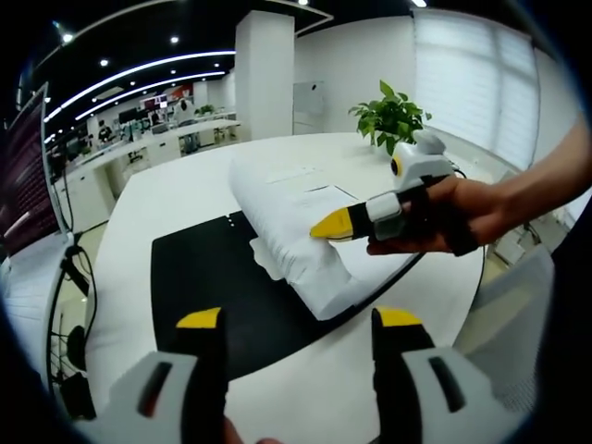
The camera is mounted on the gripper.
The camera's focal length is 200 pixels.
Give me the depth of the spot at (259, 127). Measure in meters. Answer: about 2.653 meters
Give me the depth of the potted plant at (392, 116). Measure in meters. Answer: about 0.732 meters
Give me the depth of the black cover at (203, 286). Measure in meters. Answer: about 0.261 meters
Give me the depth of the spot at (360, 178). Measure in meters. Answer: about 0.606 meters
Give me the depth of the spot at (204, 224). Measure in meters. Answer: about 0.390 meters
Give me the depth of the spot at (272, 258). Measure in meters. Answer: about 0.315 meters
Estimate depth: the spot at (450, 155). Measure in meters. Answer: about 1.282 meters
